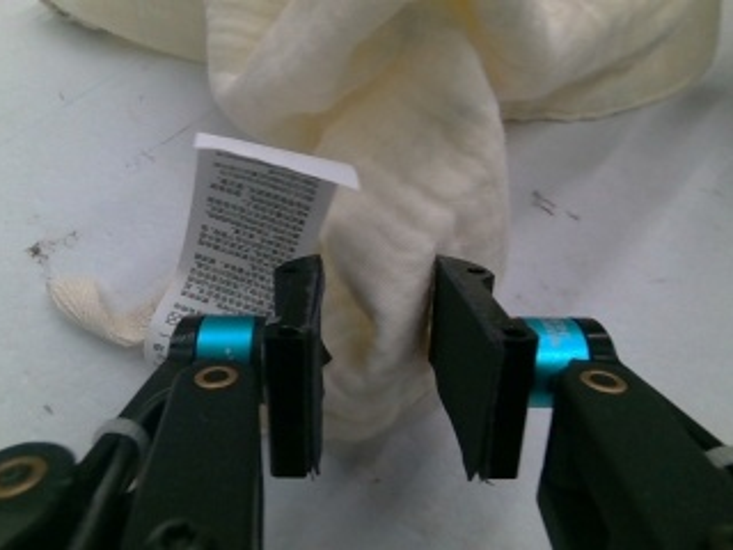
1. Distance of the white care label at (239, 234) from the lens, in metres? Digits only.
0.096
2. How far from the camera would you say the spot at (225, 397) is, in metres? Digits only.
0.064
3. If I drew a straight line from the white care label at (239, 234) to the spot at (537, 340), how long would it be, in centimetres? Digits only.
5.7
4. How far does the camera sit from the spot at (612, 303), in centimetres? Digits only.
14.5
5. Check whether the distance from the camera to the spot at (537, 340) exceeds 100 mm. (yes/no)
No.
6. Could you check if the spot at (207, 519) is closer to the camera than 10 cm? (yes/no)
Yes.
